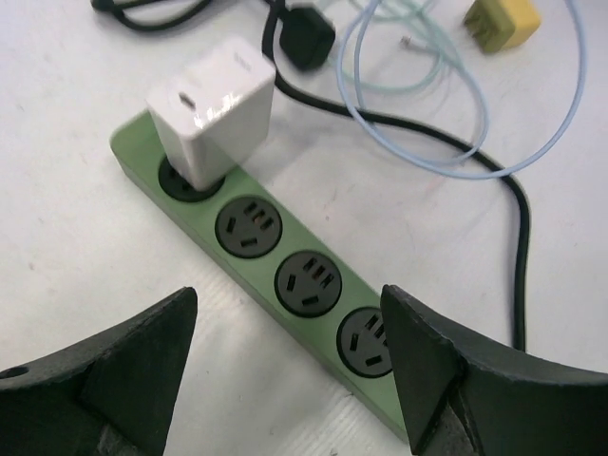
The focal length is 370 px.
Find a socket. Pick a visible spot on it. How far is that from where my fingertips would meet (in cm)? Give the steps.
Where the fingertips would meet: at (289, 292), depth ~ 14.8 cm
Socket: at (307, 279), depth ~ 19.7 cm
Forward = object depth - fingertip depth = 19.7 - 14.8 = 4.9 cm
Right of the fingertips ~ 0.7 cm
Down from the fingertips ~ 0.1 cm
Total distance = sqrt(forward**2 + right**2 + down**2) = sqrt(4.9**2 + 0.7**2 + 0.1**2) = 5.0 cm
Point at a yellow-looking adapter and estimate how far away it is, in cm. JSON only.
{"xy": [499, 24], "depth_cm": 29.2}
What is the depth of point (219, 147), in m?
0.18
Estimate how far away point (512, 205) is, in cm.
27.0
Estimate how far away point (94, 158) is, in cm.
22.8
